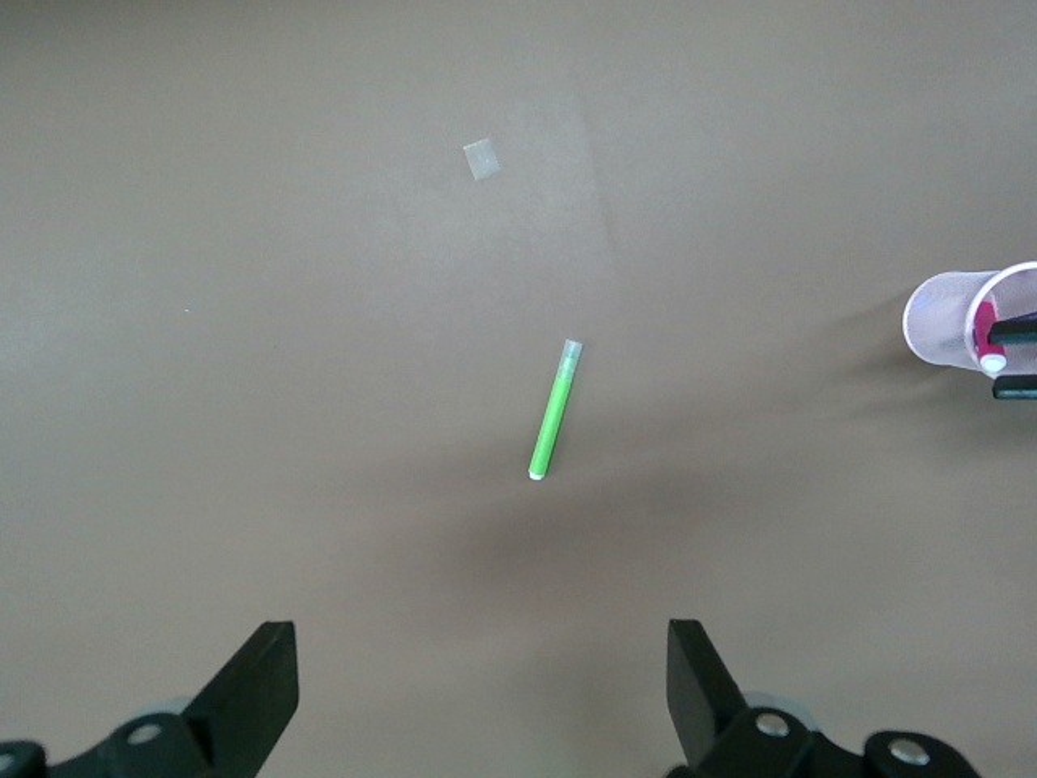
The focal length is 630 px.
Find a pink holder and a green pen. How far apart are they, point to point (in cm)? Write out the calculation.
Pink holder: pixel (947, 316), depth ≈ 49.2 cm
Green pen: pixel (554, 412), depth ≈ 56.7 cm
Gap in the image plane ≈ 31.6 cm
Depth gap = 56.7 - 49.2 = 7.5 cm
Distance = sqrt(gap in the image plane^2 + depth gap^2) = sqrt(31.6^2 + 7.5^2) = 32.5 cm
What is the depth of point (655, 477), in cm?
58.2
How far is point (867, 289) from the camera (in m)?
0.547
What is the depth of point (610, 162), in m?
0.538
